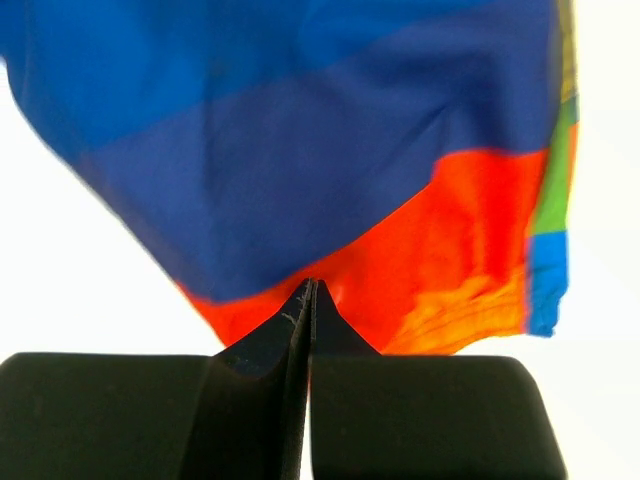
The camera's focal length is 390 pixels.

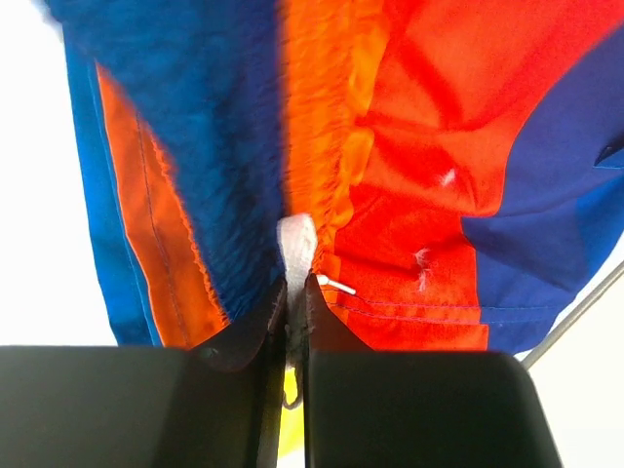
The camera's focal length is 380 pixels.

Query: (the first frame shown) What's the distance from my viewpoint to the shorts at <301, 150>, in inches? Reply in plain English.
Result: Looks like 8.1 inches.
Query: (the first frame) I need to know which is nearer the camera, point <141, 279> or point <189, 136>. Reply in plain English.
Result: Point <189, 136> is closer.
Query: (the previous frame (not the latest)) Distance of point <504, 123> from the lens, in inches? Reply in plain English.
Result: Close to 8.4 inches.
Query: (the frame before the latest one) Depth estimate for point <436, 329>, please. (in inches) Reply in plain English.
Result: 9.0 inches, roughly.
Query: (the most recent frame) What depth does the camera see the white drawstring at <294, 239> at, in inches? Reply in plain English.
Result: Roughly 5.9 inches.
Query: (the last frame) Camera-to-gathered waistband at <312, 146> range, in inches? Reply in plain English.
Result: Approximately 6.2 inches.
